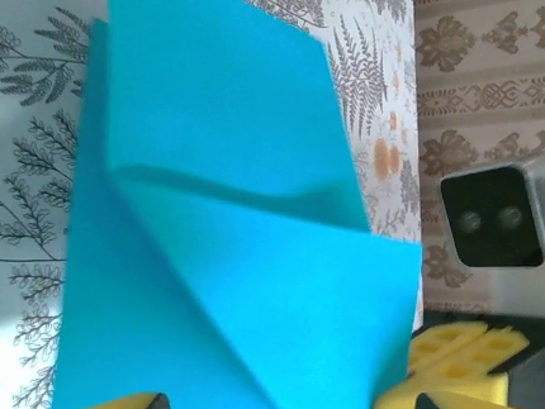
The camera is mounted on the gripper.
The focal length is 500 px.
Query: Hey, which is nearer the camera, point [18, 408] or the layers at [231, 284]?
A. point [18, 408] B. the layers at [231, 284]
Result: B. the layers at [231, 284]
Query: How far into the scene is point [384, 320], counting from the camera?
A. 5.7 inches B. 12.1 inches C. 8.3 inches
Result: A. 5.7 inches
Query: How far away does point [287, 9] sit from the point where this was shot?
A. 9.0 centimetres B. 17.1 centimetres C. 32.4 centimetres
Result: C. 32.4 centimetres
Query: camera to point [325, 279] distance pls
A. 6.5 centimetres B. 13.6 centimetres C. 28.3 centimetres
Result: B. 13.6 centimetres
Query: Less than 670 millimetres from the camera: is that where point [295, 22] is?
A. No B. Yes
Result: B. Yes
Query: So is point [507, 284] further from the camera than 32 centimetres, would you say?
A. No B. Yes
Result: A. No
